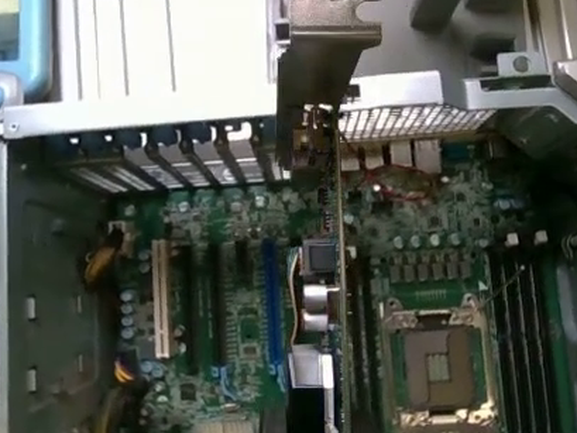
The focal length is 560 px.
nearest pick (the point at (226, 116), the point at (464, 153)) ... The point at (226, 116).
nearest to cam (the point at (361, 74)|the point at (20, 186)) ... The point at (20, 186).
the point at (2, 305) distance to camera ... 27.0 centimeters.
